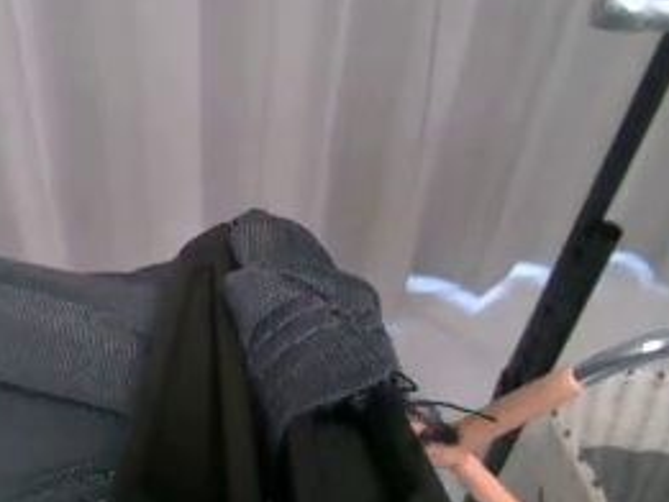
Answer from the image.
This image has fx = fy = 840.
What's the distance to the spot at [255, 149] from the camera position? (in feet) Roughly is fine.

4

If I'm looking through this camera, how far away is the spot at [129, 3]? (in feet) Roughly is fine.

4

Give me the direct distance from the spot at [595, 462] to the spot at [419, 124]. (in feet) Roughly is fine.

2

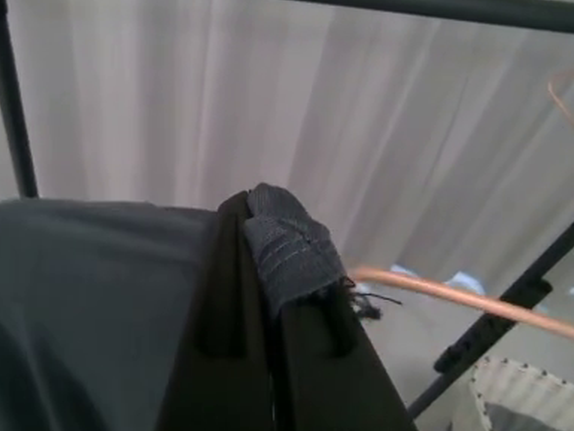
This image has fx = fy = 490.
What's the distance to the spot at [197, 99] from the camera position? (in feet) Roughly is fine.

4

If I'm looking through this camera, how far away is the spot at [179, 75]? (in feet) Roughly is fine.

4

